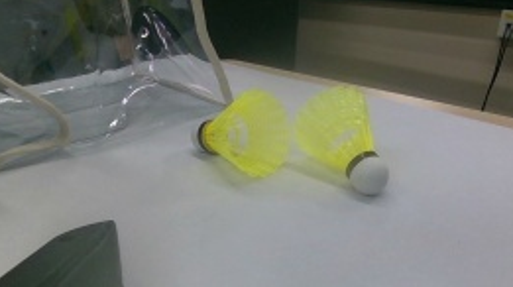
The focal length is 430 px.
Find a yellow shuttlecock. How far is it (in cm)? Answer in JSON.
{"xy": [333, 134], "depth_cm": 30.7}
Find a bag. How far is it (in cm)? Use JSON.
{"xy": [75, 52], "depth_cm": 40.4}
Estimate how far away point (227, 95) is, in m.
0.458
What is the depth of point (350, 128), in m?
0.306
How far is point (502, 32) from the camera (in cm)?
133.4
